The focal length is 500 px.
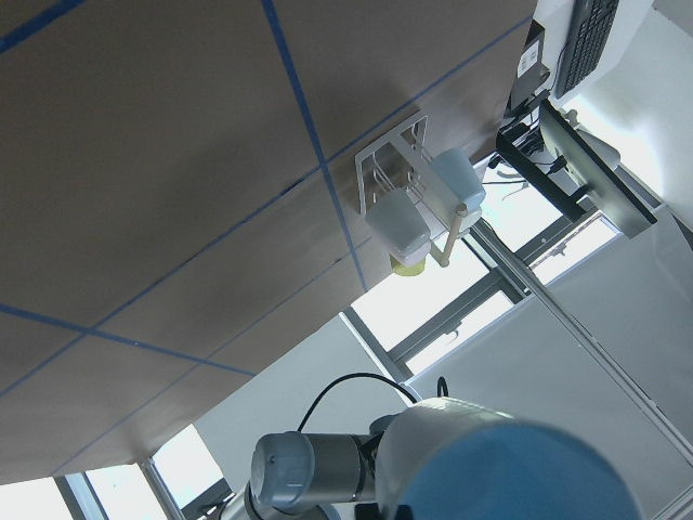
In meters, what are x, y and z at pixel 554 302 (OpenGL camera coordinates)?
(0.572, -0.110, -1.387)

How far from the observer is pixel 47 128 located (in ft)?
1.303

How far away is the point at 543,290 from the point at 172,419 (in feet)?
3.391

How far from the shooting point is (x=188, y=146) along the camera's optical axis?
0.516 meters

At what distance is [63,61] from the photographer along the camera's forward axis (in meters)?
0.362

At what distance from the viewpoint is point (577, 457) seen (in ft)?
0.623

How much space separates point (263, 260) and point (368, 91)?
0.341m

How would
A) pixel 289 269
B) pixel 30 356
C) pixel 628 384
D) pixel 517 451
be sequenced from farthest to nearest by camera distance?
pixel 628 384 → pixel 289 269 → pixel 30 356 → pixel 517 451

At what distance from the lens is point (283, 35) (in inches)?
18.78

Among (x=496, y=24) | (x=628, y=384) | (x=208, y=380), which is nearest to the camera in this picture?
(x=496, y=24)

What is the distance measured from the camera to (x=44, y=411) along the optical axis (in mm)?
781

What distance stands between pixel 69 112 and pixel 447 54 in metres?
0.495

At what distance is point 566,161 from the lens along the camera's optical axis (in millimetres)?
1175

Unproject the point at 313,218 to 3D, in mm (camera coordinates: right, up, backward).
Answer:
(-56, 75, -841)

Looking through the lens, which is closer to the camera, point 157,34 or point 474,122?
point 157,34

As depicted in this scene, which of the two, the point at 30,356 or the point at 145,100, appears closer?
the point at 145,100

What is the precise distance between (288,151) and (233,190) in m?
0.085

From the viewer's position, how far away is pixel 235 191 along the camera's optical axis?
0.634 meters

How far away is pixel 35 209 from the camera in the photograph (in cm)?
45.4

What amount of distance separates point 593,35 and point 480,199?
760mm

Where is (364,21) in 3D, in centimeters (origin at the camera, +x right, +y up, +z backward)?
(1.8, 25.6, -53.3)

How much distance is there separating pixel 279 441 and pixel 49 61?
0.411m

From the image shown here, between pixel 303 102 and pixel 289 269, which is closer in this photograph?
pixel 303 102
